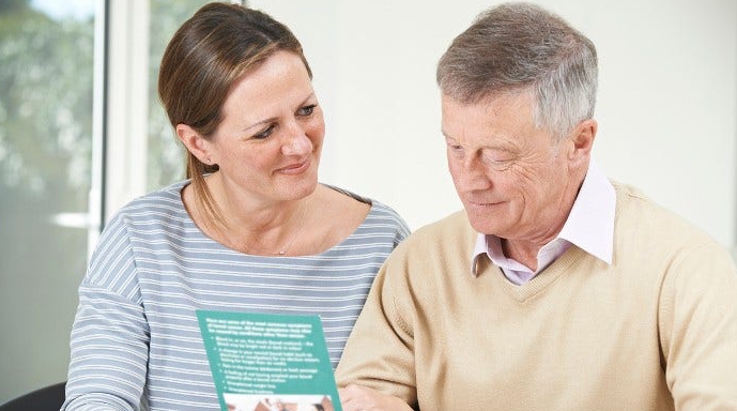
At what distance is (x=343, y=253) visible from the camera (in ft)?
7.35

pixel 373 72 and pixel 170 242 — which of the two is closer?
pixel 170 242

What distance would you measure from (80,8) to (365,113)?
108 cm

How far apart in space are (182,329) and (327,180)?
215 centimetres

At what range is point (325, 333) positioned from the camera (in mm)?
2164

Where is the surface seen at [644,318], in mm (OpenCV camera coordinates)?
(406, 166, 1750)

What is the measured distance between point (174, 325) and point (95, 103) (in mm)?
2320

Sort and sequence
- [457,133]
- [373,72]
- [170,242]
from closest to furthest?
1. [457,133]
2. [170,242]
3. [373,72]

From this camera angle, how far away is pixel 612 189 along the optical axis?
5.98 feet

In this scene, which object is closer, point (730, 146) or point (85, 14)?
point (730, 146)

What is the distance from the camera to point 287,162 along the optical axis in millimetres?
2149

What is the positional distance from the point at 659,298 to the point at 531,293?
7.8 inches

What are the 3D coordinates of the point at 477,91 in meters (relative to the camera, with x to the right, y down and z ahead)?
(0.15, -0.16, 1.68)

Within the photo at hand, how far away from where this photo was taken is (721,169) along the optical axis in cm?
350

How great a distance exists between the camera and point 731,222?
3.50m

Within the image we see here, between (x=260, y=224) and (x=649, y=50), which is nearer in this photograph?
(x=260, y=224)

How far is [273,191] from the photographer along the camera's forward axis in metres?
2.18

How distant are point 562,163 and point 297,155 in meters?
0.57

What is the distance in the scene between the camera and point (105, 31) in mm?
4334

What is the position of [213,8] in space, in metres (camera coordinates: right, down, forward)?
(-0.29, -0.37, 2.23)

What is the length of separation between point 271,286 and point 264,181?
0.67 ft

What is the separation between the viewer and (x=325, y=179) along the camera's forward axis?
4.30m

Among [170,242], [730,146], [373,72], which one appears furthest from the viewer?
[373,72]
